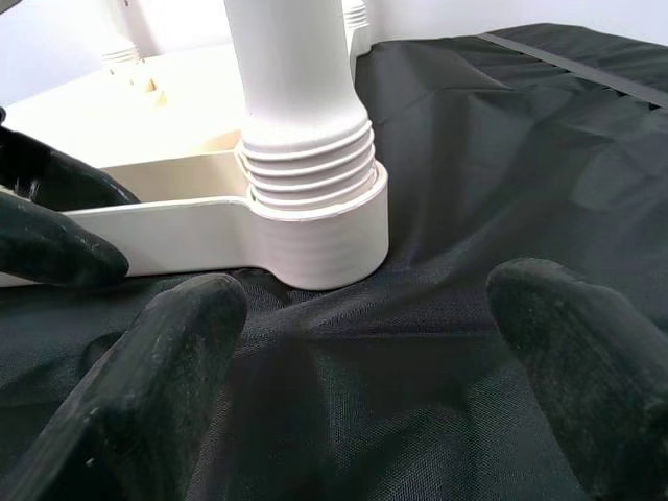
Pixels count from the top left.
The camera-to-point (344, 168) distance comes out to one hundred fifty millimetres.
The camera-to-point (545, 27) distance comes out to five hundred forty-nine millimetres.
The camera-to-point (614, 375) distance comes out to sixty-one millimetres.
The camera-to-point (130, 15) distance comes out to five hundred eighty-seven millimetres.
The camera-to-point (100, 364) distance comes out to sixty-two millimetres.
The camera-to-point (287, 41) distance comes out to one hundred thirty-three millimetres.
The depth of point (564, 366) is seventy-three millimetres.
